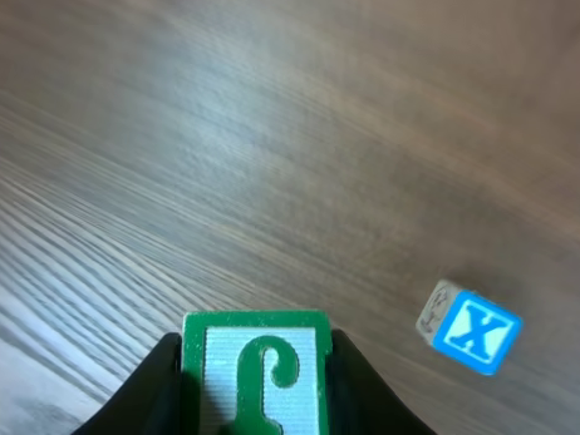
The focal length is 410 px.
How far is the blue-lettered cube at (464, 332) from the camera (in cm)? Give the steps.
Actual span ≈ 2.9 cm
Edges: (452, 358), (482, 299)
Span in the image = sqrt((482 - 452)^2 + (358 - 299)^2) = 66 px
Distance from the camera = focal length * actual span / span in the image = 410 * 2.9 / 66 = 18.0 cm
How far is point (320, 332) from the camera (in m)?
0.09
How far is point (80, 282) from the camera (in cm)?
24.2
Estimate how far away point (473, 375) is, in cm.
20.6
